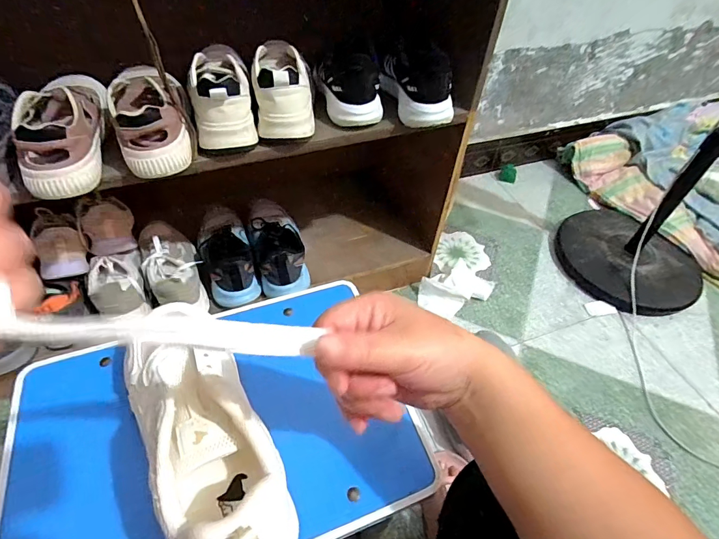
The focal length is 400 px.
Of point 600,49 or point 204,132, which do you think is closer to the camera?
point 204,132

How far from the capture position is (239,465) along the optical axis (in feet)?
1.015

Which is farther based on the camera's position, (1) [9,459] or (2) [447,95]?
(2) [447,95]

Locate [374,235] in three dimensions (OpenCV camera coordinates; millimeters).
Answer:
(36, -84, 985)

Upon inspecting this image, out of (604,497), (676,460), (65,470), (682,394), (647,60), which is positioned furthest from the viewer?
(647,60)

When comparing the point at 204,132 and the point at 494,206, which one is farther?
the point at 494,206

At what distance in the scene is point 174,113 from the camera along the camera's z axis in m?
0.543

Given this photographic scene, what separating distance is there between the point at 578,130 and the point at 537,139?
16.4 cm

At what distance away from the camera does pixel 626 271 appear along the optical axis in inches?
39.39

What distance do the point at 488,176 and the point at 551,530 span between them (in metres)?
1.265

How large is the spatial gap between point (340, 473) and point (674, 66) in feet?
5.705

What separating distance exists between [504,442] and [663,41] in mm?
1585

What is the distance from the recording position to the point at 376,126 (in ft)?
2.157

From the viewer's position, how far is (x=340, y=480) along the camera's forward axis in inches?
13.22

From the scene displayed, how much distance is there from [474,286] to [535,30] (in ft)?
2.297

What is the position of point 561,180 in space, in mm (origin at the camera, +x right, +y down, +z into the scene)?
(705, -310, 1390)

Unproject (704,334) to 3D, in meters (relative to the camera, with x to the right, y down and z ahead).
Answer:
(0.838, 0.159, 0.969)

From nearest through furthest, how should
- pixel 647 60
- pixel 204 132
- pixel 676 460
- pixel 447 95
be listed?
pixel 204 132 → pixel 447 95 → pixel 676 460 → pixel 647 60

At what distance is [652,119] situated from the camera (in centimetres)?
142.2

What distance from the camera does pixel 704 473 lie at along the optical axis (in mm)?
754

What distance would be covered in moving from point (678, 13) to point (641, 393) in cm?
111.7

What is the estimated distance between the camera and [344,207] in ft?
3.290

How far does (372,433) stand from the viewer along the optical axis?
36.1cm
